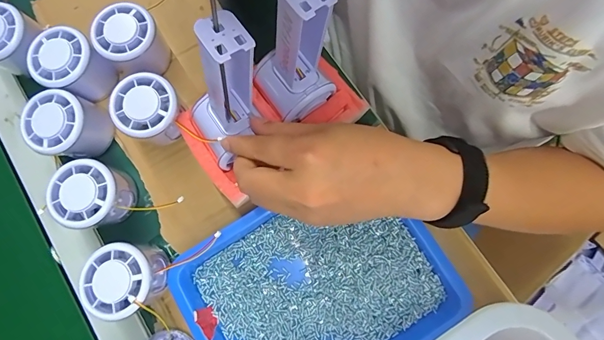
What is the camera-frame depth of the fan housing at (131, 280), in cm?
30.5
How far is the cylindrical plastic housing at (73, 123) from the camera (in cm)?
33.4
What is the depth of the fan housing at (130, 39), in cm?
34.7
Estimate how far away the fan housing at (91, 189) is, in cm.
32.1
